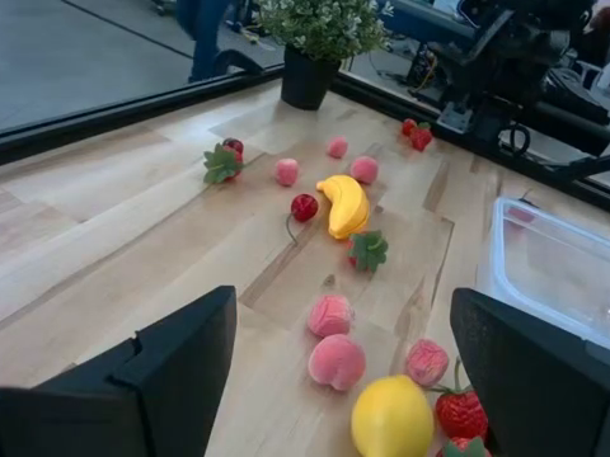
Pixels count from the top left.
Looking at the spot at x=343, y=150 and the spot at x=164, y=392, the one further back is the spot at x=343, y=150.
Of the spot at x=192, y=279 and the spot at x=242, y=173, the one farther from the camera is the spot at x=242, y=173.
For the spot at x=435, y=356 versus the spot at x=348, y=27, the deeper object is the spot at x=348, y=27.
